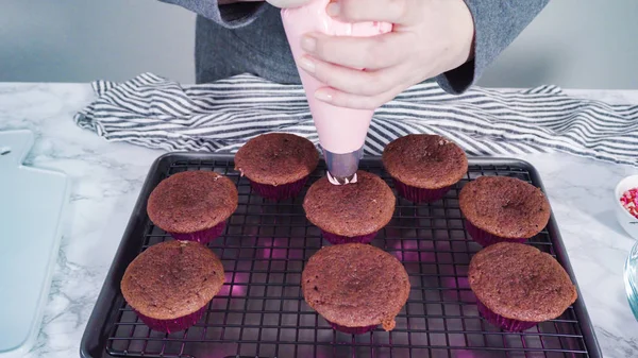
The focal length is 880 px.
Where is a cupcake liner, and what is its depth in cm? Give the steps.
Position in the image: (173, 322)
Opposite edges: (144, 323), (203, 314)
Size in pixels = sqrt((203 - 144)^2 + (323 - 314)^2) = 60 px
Real size: about 4.0 cm
Depth = focal length * real size / size in pixels = 880 * 4.0 / 60 = 58.7 cm
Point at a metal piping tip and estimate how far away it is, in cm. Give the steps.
Position in the image: (342, 166)
Opposite edges: (328, 174), (363, 154)
Size in pixels = sqrt((363 - 328)^2 + (174 - 154)^2) = 40 px
Real size: about 2.9 cm
Depth = focal length * real size / size in pixels = 880 * 2.9 / 40 = 63.8 cm
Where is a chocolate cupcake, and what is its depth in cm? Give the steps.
Position in the image: (519, 286)
Opposite edges: (468, 271), (574, 301)
Size in pixels = sqrt((574 - 468)^2 + (301 - 271)^2) = 110 px
Real size: about 7.4 cm
Depth = focal length * real size / size in pixels = 880 * 7.4 / 110 = 59.2 cm
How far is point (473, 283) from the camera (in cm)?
60.0
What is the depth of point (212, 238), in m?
0.657
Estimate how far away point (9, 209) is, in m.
0.686
